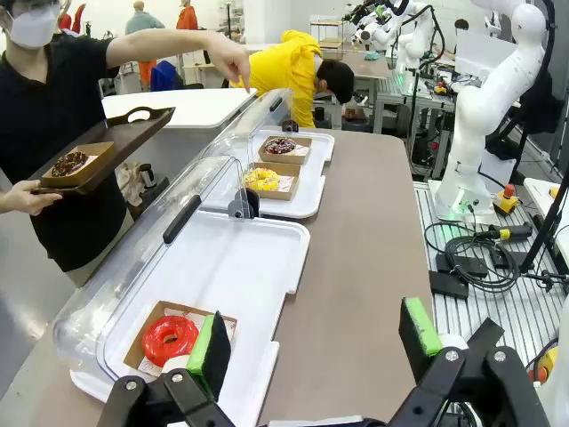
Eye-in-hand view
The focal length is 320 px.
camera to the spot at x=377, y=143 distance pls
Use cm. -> The depth at the spot at x=377, y=143 is 104.0 cm.
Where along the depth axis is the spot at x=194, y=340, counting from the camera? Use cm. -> The camera's distance to the spot at x=194, y=340 comes out to 44.3 cm.
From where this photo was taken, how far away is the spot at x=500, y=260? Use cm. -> The estimated depth of the spot at x=500, y=260 from the camera is 76.5 cm.
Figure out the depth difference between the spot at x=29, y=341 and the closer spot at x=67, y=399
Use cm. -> In this image, the spot at x=29, y=341 is behind the spot at x=67, y=399 by roughly 94.1 cm.
